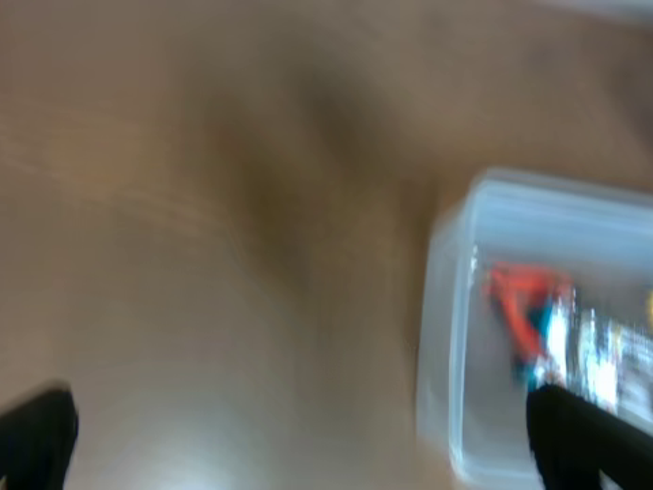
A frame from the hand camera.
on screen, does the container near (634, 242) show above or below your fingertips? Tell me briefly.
In the picture, the container near (634, 242) is above the fingertips.
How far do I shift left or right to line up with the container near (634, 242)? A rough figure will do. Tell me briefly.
9 in to the right to line up with the container near (634, 242).
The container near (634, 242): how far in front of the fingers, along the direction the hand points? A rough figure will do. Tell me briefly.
About 8 in.
